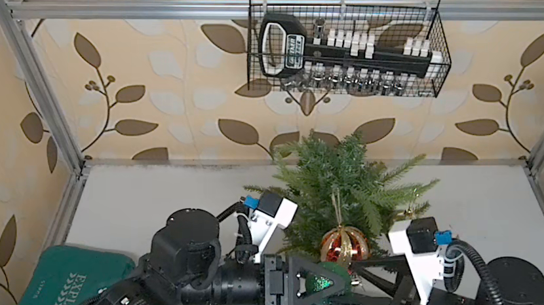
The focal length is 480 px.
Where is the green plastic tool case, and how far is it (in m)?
(63, 279), 0.964 m
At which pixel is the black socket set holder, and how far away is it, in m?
(348, 59), 0.851 m
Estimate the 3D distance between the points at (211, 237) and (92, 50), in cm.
72.6
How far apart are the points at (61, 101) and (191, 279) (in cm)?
81.4
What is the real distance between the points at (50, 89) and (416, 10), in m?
0.811
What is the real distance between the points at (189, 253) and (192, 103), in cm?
70.8
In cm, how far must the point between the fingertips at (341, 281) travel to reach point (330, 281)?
3.8
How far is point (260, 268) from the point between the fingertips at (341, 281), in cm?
11.1
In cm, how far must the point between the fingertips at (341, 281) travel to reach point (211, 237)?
19.7
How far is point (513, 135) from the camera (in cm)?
120.7
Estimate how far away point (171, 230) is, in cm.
49.3
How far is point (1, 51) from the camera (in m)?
0.968
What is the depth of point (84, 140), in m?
1.220
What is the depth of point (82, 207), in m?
1.155
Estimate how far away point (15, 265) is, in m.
0.986
